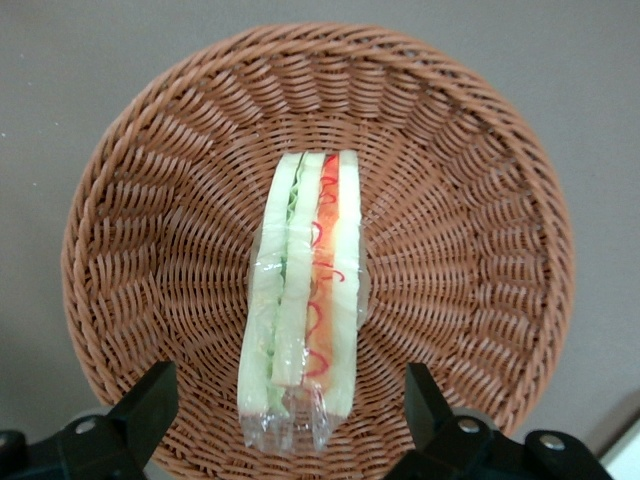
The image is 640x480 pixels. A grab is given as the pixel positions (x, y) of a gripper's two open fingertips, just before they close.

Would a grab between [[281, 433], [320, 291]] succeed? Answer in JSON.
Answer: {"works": false, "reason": "slips"}

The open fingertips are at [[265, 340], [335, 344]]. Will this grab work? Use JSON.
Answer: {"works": false, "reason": "too_narrow"}

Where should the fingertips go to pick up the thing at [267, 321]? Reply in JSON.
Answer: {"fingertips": [[220, 328], [381, 326]]}

